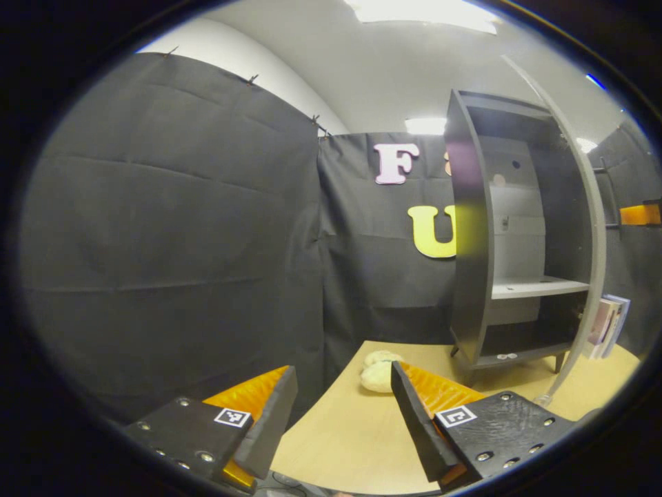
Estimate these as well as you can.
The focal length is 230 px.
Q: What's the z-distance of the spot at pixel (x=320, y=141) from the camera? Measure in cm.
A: Estimated at 141.3 cm.
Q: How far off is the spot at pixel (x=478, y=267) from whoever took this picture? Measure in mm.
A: Somewhere near 477 mm.
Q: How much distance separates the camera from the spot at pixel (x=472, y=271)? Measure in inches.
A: Around 20.7 in.
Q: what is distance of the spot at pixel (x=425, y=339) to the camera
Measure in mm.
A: 988 mm from the camera.
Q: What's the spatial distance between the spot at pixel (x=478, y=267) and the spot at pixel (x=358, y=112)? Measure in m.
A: Somewhere around 3.667 m.
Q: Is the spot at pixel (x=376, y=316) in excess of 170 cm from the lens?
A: no
